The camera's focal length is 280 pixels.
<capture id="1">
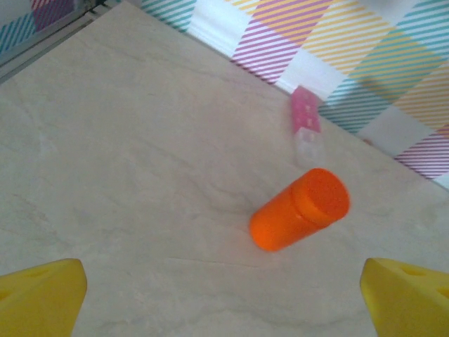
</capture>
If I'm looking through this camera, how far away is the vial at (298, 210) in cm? 24.6 cm
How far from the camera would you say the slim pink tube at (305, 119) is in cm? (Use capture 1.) 43.2 cm
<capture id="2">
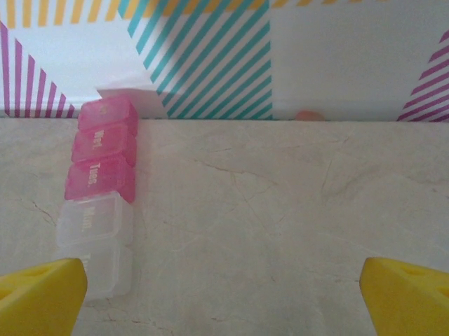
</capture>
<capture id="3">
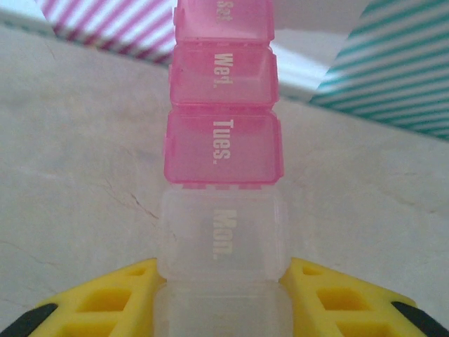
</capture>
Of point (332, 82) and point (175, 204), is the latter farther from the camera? no
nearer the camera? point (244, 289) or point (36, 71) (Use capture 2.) point (244, 289)
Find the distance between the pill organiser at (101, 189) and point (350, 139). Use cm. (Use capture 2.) 16.5 cm
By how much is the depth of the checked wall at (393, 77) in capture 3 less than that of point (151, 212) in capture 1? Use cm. 15.1 cm
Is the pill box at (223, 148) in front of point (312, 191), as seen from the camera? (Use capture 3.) yes
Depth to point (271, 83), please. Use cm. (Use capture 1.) 48.8 cm
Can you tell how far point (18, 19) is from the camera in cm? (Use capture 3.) 17.6 cm
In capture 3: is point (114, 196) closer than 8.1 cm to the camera no
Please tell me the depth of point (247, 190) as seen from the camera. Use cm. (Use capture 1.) 35.2 cm
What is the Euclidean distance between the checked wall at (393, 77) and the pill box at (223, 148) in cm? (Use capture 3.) 10.8 cm
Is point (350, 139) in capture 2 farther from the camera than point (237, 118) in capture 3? yes
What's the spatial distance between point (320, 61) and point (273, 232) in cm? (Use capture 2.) 10.6 cm
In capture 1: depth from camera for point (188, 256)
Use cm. 28.2 cm
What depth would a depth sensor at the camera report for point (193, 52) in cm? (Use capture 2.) 17.6 cm
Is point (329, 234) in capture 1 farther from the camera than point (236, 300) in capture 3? yes
